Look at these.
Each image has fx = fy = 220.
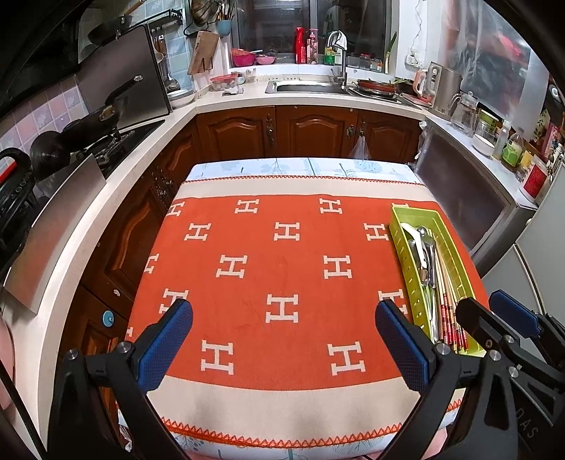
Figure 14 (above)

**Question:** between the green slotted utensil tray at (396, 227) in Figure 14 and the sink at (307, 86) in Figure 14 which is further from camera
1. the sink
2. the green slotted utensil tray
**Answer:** 1

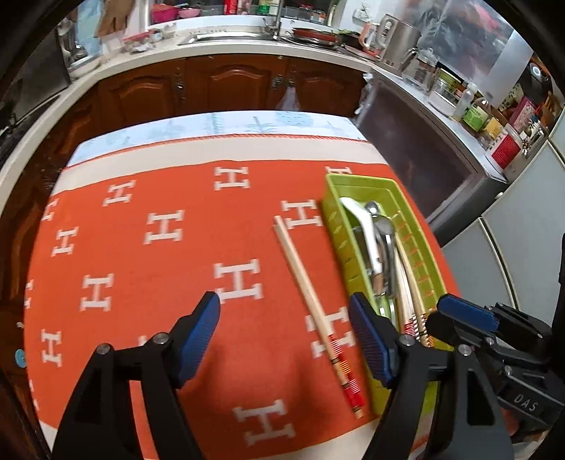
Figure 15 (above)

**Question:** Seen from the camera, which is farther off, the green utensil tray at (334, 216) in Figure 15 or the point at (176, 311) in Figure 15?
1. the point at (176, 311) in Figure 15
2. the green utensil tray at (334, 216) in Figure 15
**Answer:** 2

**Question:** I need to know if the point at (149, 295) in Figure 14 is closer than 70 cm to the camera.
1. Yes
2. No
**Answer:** 1

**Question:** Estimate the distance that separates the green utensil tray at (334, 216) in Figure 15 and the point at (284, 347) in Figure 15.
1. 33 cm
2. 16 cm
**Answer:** 2

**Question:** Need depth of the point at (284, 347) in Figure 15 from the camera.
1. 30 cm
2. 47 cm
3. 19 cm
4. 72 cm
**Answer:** 3

